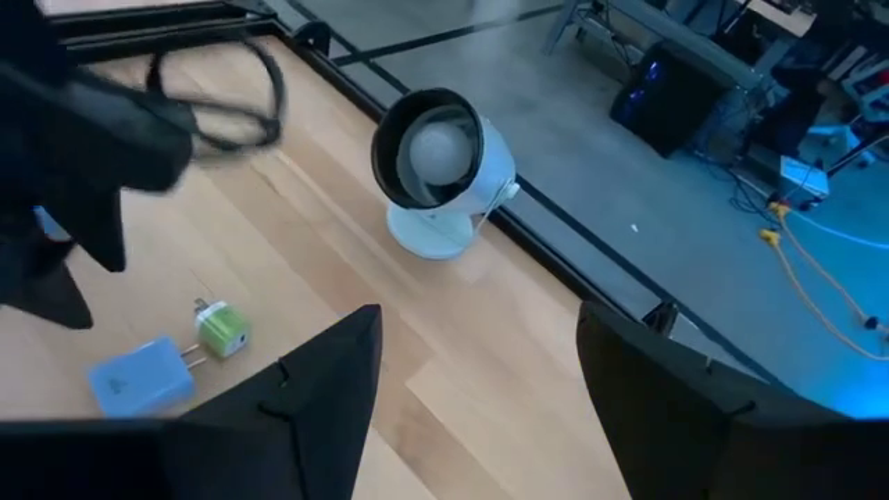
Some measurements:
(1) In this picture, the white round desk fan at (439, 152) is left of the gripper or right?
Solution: left
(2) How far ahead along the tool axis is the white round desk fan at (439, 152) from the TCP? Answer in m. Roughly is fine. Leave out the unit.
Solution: 0.32
